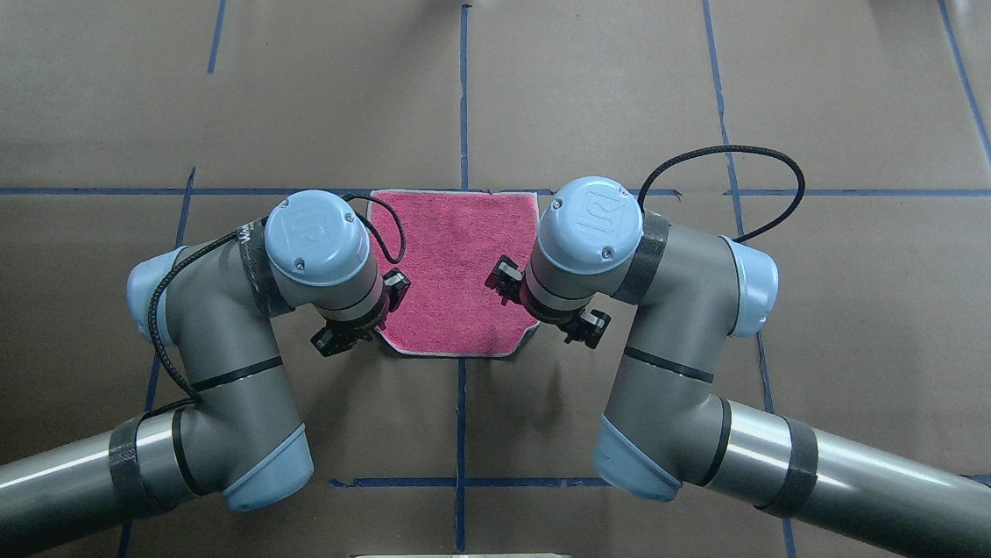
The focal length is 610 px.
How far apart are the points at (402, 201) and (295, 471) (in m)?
0.469
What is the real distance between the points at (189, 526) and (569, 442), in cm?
47.1
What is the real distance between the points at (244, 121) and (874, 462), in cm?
88.9
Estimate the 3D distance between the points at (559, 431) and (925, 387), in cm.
48.5
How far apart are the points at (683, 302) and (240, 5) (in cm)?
88.6
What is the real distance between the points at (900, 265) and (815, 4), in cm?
46.9
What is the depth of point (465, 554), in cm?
71.0
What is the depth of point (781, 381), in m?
0.799
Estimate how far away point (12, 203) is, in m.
0.889
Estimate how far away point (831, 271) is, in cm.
85.7
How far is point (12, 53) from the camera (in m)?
0.979
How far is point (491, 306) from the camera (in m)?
0.830
